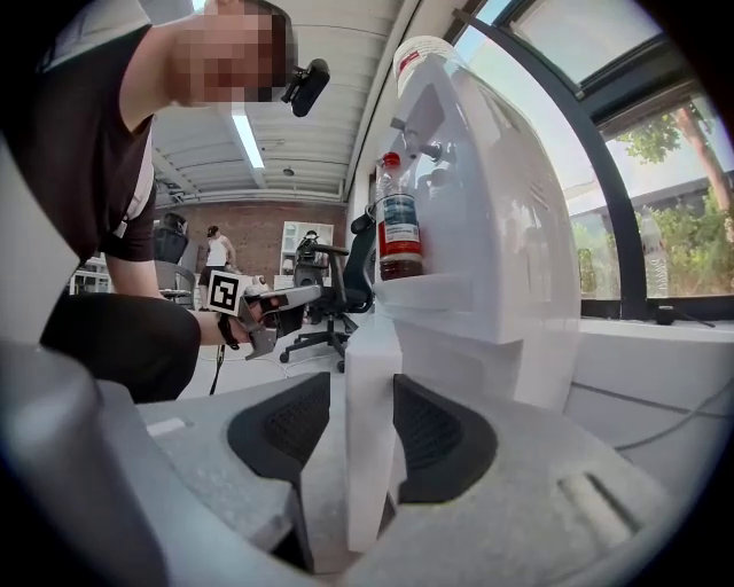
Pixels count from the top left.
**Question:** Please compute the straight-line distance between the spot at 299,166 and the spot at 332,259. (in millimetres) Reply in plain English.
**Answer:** The straight-line distance between the spot at 299,166 and the spot at 332,259 is 2794 mm.

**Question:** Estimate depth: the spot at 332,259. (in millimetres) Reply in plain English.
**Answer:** Relative to the camera, the spot at 332,259 sits at a depth of 963 mm.

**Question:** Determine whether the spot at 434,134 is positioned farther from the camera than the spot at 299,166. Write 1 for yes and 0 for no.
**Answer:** 0

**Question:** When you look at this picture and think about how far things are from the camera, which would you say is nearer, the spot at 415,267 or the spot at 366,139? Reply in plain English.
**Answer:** Comparing how far the spot at 415,267 and the spot at 366,139 are from the camera, the nearer is the spot at 415,267.

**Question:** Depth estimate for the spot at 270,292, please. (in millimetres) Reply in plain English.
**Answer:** The camera is separated from the spot at 270,292 by 276 mm.

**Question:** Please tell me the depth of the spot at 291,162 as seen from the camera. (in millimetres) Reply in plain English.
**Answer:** The distance from the camera to the spot at 291,162 comes out to 2454 mm.

